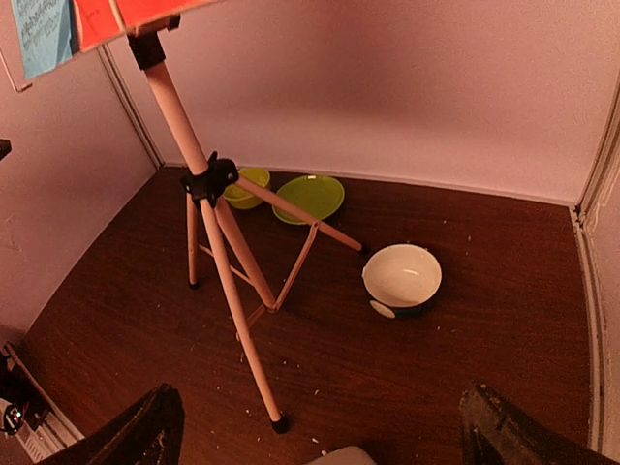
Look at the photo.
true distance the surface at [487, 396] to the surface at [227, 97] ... 0.778 metres
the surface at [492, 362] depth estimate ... 0.385 metres
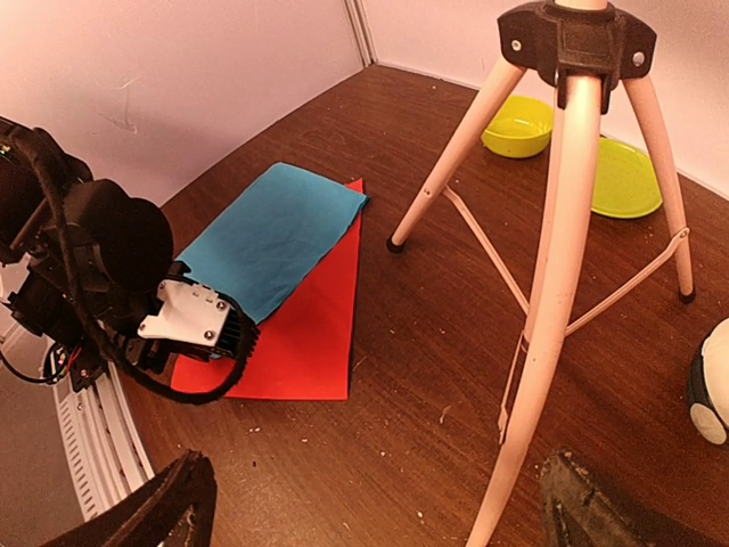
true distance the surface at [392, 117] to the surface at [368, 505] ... 0.548 metres
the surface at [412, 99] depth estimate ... 0.625 metres
